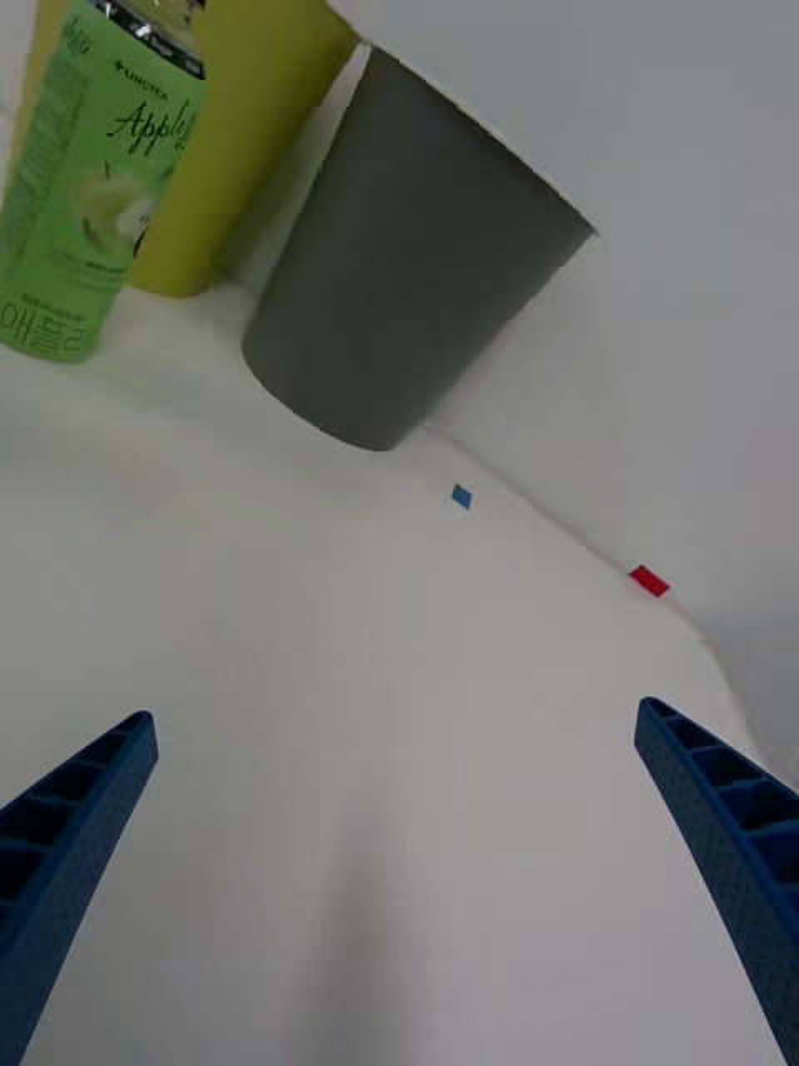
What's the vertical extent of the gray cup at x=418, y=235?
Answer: ~21.9 centimetres
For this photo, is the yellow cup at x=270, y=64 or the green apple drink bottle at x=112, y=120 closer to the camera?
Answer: The green apple drink bottle
